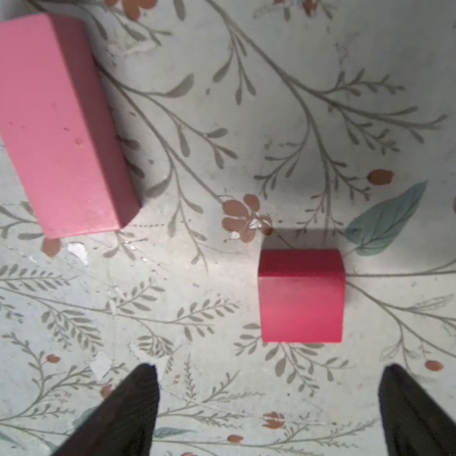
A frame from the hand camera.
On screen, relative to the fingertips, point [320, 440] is lower.
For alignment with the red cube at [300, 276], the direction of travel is right.
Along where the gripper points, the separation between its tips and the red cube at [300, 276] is 2 centimetres.
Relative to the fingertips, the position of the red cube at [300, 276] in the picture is higher.
